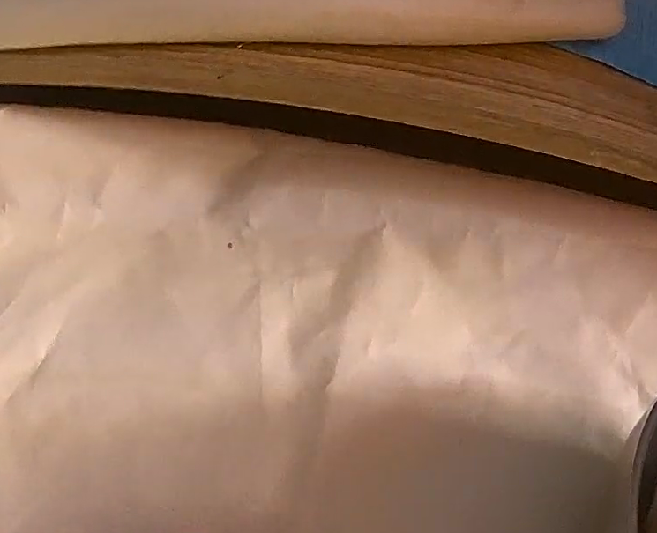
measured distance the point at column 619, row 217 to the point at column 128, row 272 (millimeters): 183
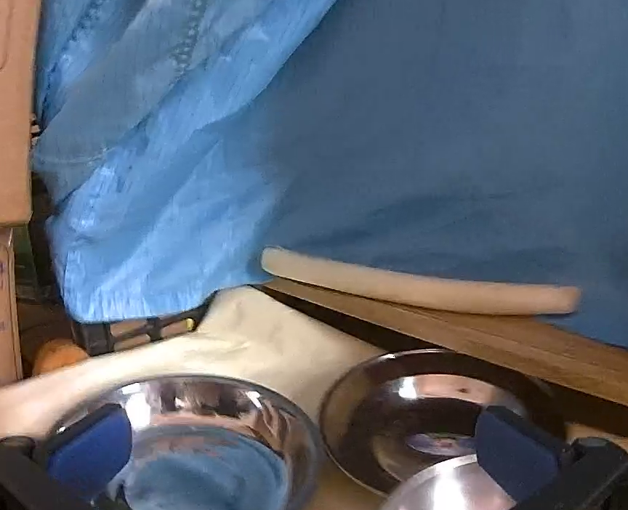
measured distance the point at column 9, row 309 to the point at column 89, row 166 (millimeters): 126
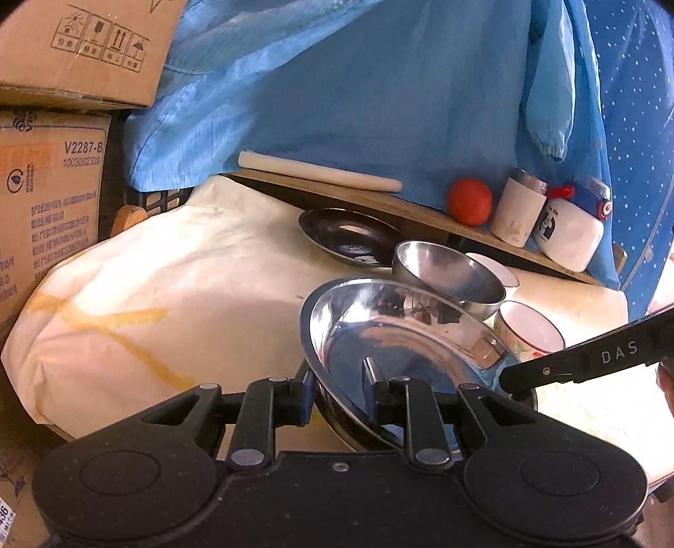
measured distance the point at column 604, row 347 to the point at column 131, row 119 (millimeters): 390
